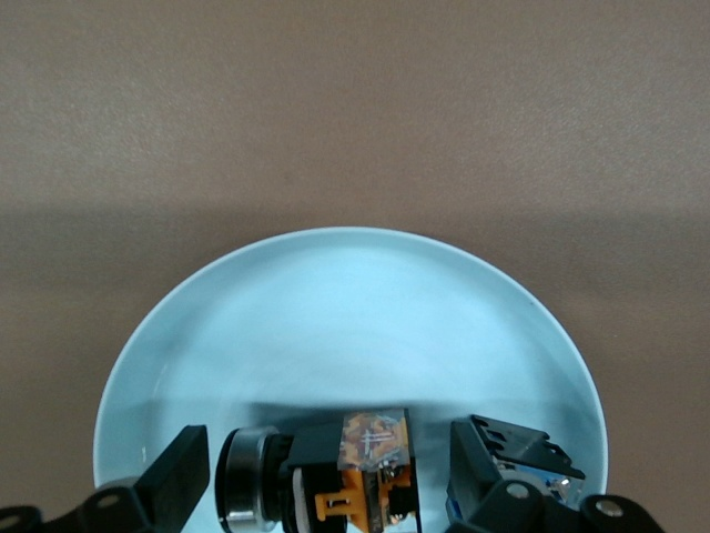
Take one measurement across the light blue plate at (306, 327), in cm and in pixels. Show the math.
Physical size ≈ 16.3 cm
Edge pixels: (129, 342), (600, 408)
Apparent size = √((600 − 129)² + (408 − 342)²) = 476 px
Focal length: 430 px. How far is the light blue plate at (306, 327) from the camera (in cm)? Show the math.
Depth = focal length × physical size ÷ apparent size = 430 × 16.3 ÷ 476 = 14.7 cm
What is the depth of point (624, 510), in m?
0.09
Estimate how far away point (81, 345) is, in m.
0.17
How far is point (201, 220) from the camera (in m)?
0.16
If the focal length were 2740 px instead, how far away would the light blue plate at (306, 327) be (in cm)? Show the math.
Depth = focal length × physical size ÷ apparent size = 2740 × 16.3 ÷ 476 = 93.8 cm
